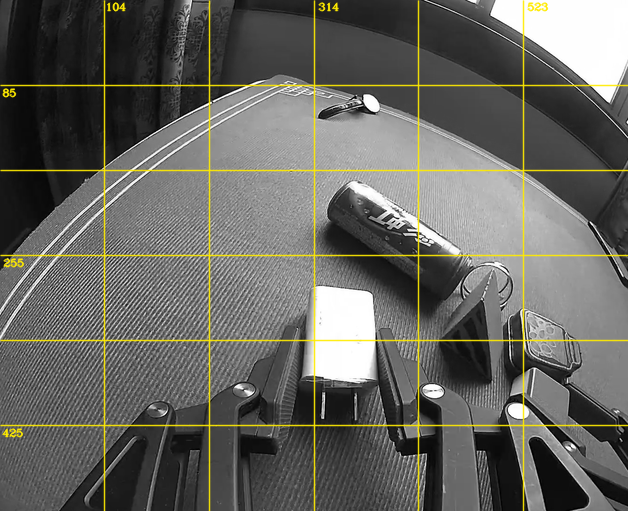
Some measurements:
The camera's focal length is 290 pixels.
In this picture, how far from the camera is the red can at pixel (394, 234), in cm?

Approximately 15.8 cm.

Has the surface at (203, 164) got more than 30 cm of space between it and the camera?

No.

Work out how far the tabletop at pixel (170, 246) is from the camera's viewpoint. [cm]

Approximately 15.2 cm.

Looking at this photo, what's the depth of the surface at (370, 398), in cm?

Approximately 11.7 cm.

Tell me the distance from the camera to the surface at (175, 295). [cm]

Approximately 13.2 cm.

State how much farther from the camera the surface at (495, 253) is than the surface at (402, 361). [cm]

Approximately 11.6 cm.

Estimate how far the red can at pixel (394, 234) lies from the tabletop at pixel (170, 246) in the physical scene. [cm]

Approximately 12.7 cm.

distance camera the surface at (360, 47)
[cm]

Approximately 49.8 cm.

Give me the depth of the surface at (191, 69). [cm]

Approximately 53.9 cm.

